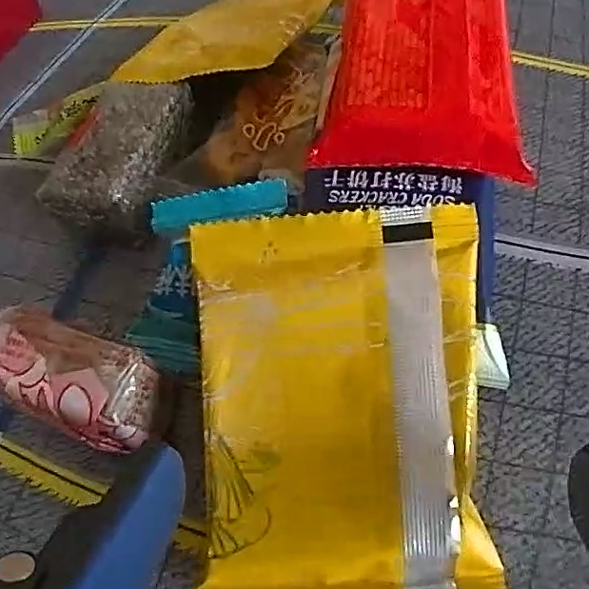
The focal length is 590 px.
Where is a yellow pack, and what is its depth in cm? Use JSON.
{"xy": [313, 497], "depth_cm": 12.1}
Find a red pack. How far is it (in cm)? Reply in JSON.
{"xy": [423, 92], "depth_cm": 15.7}
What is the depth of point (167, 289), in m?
0.149
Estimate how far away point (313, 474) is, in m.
0.123
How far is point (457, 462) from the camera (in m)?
0.123
